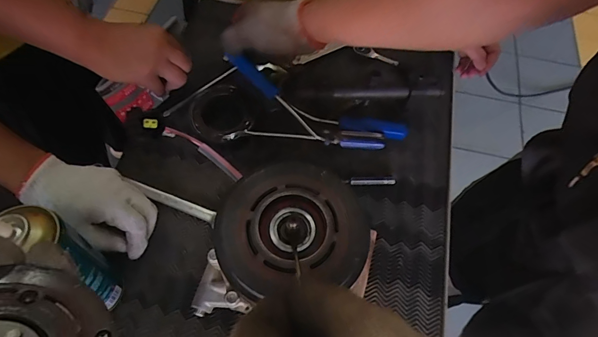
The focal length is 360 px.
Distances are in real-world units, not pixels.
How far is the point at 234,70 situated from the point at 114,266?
0.325m

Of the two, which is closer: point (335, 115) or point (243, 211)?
point (243, 211)

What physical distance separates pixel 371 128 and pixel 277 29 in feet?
0.625

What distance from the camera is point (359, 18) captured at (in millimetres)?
421

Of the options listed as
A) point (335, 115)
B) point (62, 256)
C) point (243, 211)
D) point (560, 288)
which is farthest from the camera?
point (335, 115)

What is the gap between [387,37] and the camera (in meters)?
0.424

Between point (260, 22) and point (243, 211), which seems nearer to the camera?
point (243, 211)

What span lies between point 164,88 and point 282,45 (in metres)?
0.179

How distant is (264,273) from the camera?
244mm

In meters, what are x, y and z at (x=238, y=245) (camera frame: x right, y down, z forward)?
(-0.043, 0.054, 0.253)

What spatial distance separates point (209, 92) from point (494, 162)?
4.898ft

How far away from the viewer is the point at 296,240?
27.1 cm

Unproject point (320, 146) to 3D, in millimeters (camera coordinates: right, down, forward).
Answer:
(30, -31, 507)

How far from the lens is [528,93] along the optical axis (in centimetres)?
159.8

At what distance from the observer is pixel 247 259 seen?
0.248m

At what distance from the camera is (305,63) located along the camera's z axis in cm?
57.5

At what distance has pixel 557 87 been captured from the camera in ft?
5.218

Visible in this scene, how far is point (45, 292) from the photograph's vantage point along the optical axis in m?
0.182

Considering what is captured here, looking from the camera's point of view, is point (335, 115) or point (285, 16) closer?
point (285, 16)

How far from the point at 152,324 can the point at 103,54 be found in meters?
0.316

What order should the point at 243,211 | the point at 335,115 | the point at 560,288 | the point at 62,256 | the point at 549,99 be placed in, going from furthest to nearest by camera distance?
the point at 549,99, the point at 335,115, the point at 560,288, the point at 243,211, the point at 62,256

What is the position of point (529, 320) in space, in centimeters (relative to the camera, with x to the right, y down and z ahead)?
(26.9, 17.7, 41.9)

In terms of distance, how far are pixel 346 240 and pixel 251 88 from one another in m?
0.337
